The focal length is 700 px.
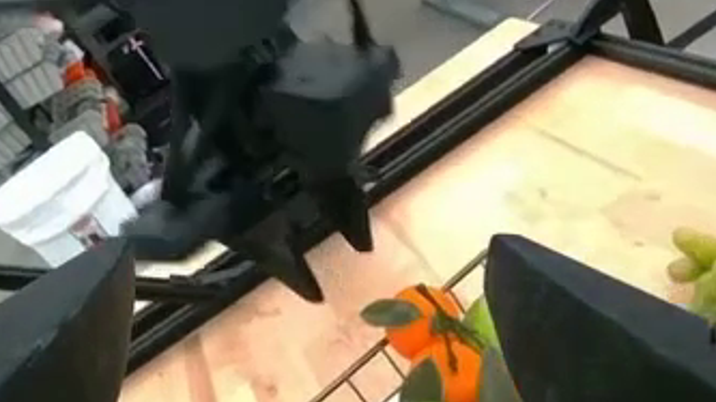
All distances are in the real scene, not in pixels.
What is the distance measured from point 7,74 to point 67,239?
65.7 cm

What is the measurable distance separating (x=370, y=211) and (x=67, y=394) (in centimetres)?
71.0

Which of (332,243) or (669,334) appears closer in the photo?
(669,334)

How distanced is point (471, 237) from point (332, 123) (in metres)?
0.388

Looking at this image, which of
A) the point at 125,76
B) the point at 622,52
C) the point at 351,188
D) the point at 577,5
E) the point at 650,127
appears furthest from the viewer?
the point at 125,76

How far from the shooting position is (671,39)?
88.45 inches

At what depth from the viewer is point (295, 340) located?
682 millimetres

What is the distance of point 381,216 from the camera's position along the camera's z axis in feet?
2.523

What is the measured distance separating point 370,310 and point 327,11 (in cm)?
358.3

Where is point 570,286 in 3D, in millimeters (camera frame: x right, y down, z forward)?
(25, 10, 90)

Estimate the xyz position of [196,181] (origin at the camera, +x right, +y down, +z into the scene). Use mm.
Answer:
(-77, -9, 325)

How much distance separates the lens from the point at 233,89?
323 millimetres

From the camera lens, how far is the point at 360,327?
65.5cm

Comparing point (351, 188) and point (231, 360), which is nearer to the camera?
point (351, 188)

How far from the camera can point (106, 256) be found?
9.3cm

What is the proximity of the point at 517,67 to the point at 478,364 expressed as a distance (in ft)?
1.713

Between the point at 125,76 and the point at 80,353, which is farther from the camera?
the point at 125,76

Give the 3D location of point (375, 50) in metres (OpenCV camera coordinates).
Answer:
(0.007, -0.070, 0.325)

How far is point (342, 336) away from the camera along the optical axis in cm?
65.8

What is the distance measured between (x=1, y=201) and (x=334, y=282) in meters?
1.986

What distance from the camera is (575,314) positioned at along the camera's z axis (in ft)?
0.290

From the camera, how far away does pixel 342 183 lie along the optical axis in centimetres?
38.3

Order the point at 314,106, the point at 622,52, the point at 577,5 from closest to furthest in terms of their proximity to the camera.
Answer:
the point at 314,106 → the point at 622,52 → the point at 577,5
